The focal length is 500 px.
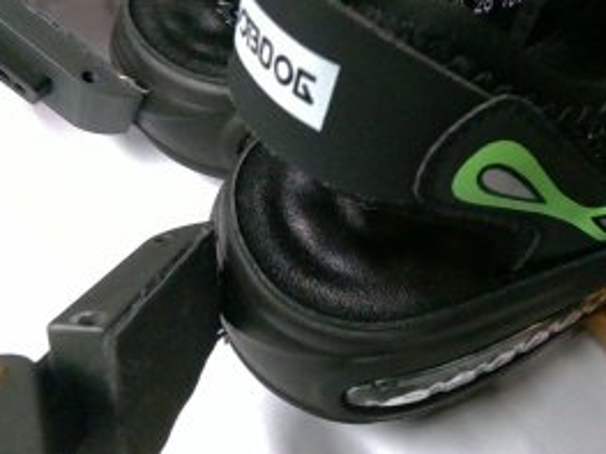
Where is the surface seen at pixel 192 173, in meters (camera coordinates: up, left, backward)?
(0.018, 0.037, -0.174)

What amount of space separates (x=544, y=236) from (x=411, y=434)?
0.211ft

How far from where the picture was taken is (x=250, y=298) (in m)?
0.09

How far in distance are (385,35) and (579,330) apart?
0.10 m

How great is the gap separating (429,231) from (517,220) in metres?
0.02

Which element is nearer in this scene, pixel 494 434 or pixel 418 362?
pixel 418 362

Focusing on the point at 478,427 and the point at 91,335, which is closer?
the point at 91,335

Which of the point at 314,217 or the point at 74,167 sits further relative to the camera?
the point at 74,167

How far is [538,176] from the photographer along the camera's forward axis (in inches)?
3.11

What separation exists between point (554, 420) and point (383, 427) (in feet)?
0.13

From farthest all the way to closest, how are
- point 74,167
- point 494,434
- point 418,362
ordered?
point 74,167, point 494,434, point 418,362

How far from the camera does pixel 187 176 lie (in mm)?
174

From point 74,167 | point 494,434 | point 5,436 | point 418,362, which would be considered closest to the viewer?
point 5,436

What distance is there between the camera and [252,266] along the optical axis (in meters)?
0.09

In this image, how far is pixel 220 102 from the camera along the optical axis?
15.5 centimetres

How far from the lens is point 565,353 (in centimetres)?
12.0

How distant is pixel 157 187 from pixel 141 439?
0.11 m

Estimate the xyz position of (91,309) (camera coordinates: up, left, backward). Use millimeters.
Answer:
(-11, 27, -70)

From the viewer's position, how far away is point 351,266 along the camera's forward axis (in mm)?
84

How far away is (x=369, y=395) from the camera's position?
8.6 cm

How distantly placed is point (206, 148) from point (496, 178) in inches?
4.23

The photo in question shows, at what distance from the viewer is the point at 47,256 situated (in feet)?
0.53

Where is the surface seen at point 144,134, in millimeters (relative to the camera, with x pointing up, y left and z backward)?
(33, 56, -187)
